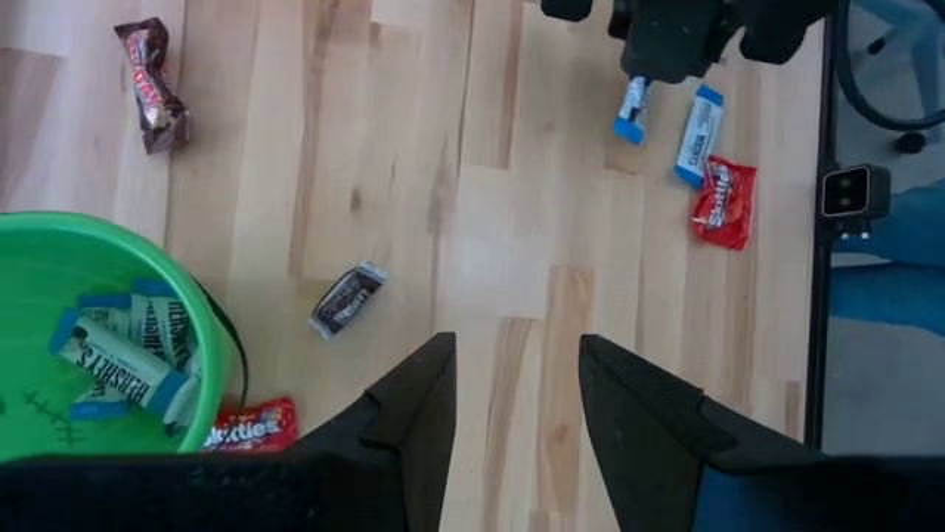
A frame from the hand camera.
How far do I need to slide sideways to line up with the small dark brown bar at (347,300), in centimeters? Probably 11.2 centimeters left.
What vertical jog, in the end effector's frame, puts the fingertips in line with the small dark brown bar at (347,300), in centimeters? Shift 9.5 centimeters down.
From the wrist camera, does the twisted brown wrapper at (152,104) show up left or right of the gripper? My answer: left.
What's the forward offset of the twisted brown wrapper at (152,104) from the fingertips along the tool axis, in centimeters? About 27.0 centimeters.
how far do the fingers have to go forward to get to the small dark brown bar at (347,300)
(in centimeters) Around 24.8 centimeters to go.
